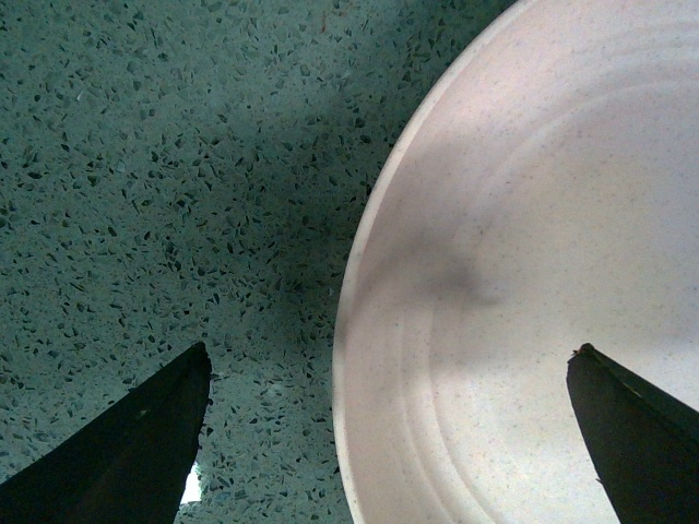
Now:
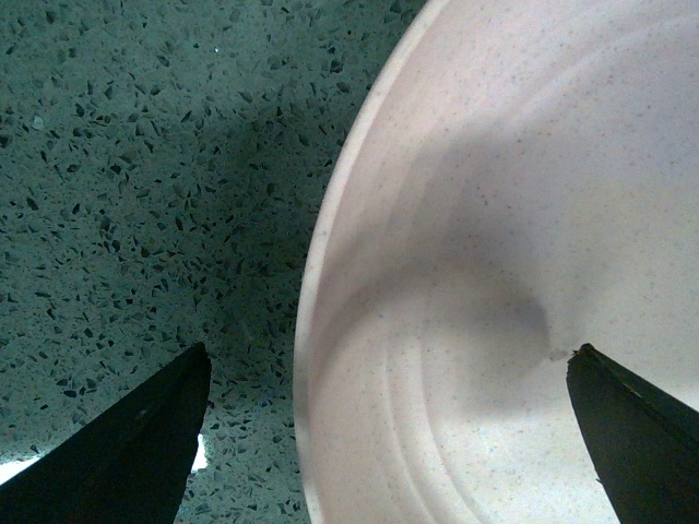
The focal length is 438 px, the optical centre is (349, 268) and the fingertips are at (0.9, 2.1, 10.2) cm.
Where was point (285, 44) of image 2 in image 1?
[319, 105]
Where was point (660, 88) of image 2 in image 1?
[619, 141]
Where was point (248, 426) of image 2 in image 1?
[282, 420]
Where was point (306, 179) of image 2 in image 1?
[334, 212]
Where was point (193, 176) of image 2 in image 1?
[243, 209]
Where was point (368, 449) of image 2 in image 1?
[386, 438]
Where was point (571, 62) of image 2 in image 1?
[547, 121]
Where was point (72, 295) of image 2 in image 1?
[140, 306]
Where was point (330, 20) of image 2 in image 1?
[355, 86]
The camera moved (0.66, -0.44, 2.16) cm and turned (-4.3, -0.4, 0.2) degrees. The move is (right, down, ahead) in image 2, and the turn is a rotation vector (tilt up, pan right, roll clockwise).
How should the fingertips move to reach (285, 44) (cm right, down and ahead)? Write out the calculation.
Same point in image 1: (319, 105)
Lens distortion: small
Corrected for the turn = (319, 105) rotated by (4.3, 0.4, -0.2) degrees = (321, 67)
Disparity in x = 321 - 285 = 36 px
Pixels from centre = 321 - 349 = -28 px
Depth = (focal length * move right - pixels from centre * move ahead) / disparity = (438 * 0.66 - (-28) * 2.16) / 36 = (289.08 - (-60.48)) / 36 = 349.56 / 36 = 9.7 cm
Right of the camera = (x - centre x) * depth / focal length = (285 - 349) * 9.7 / 438 = -1.4 cm
Down from the camera = (y - centre y) * depth / focal length = (44 - 268) * 9.7 / 438 = -5.0 cm
Offset = (right, down, depth) - fingertips = (-1.4, -5.0, 9.7) - (0.9, 2.1, 10.2) = (-2.3, -7.1, -0.5) cm
Between the fingers? no
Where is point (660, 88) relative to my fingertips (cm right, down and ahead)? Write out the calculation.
Same point in image 1: (619, 141)
Lens distortion: small
Corrected for the turn = (619, 141) rotated by (4.3, 0.4, -0.2) degrees = (630, 103)
Disparity in x = 630 - 660 = -30 px
Pixels from centre = 630 - 349 = 281 px
Depth = (focal length * move right - pixels from centre * move ahead) / disparity = (438 * 0.66 - 281 * 2.16) / (-30) = (289.08 - 606.96) / (-30) = -317.88 / (-30) = 10.6 cm
Right of the camera = (x - centre x) * depth / focal length = (660 - 349) * 10.6 / 438 = 7.5 cm
Down from the camera = (y - centre y) * depth / focal length = (88 - 268) * 10.6 / 438 = -4.4 cm
Offset = (right, down, depth) - fingertips = (7.5, -4.4, 10.6) - (0.9, 2.1, 10.2) = (6.6, -6.5, 0.4) cm
Between the fingers? no
